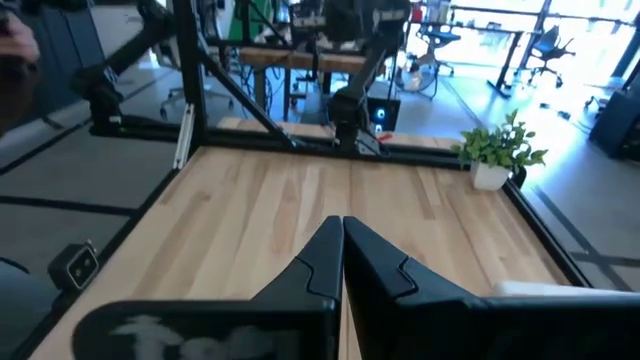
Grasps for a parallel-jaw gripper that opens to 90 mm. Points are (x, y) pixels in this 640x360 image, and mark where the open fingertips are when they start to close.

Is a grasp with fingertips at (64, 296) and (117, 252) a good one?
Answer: No

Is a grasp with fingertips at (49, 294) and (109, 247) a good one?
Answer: Yes

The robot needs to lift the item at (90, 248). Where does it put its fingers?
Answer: [[47, 292], [106, 248]]

